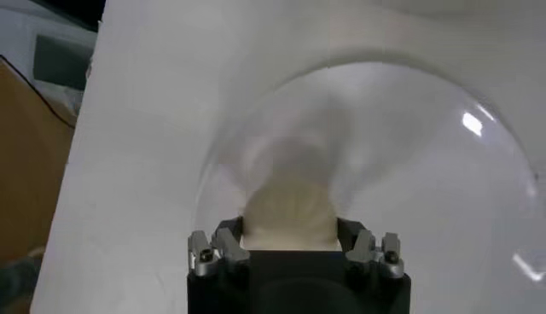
Input: Would you say the plate at pixel <444, 188> sits under 0.1 m away from the camera?
Output: No.
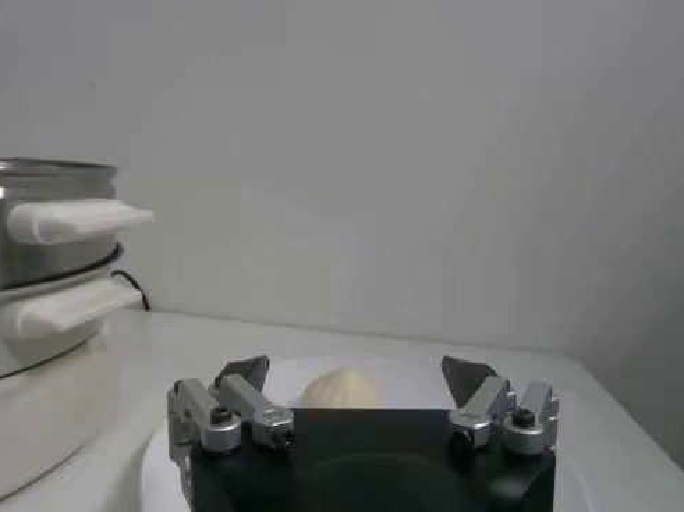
Input: Would you say point <383, 433> sits under 0.08 m away from the camera?
Output: No.
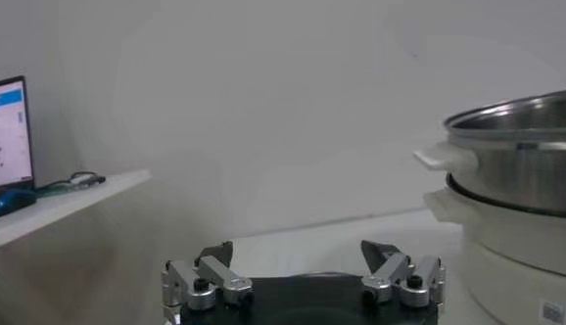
Input: Would you say the steamer at pixel <528, 175> sits under 0.6 m away from the camera?
Output: Yes.
